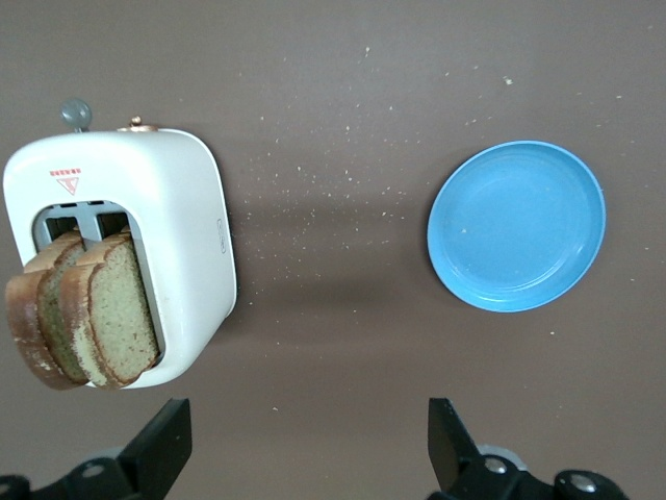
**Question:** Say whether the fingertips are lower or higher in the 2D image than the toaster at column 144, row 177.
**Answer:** lower

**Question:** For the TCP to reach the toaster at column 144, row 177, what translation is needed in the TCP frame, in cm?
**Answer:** left 13.6 cm, then up 10.8 cm, then forward 15.0 cm

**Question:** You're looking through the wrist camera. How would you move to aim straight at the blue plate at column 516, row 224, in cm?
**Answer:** right 21.8 cm, then up 7.0 cm

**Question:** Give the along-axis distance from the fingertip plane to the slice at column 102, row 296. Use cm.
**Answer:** 11.9 cm

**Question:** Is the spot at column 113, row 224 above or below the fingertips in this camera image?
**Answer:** above

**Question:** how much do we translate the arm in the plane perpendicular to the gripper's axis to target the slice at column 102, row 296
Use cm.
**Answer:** left 15.4 cm, then up 2.2 cm

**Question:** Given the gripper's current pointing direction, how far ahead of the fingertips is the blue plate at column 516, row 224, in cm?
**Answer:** 30.9 cm

